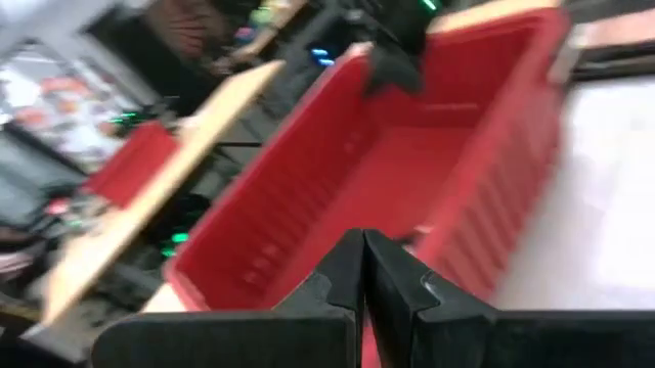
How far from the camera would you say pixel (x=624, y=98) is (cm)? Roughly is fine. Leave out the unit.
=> 52
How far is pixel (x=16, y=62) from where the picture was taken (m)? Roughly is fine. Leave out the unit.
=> 2.84
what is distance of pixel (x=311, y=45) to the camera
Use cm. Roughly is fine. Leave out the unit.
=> 310
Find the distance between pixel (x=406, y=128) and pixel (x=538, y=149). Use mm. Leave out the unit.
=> 312
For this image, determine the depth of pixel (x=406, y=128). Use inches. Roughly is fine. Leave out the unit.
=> 28
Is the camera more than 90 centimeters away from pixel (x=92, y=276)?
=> Yes.
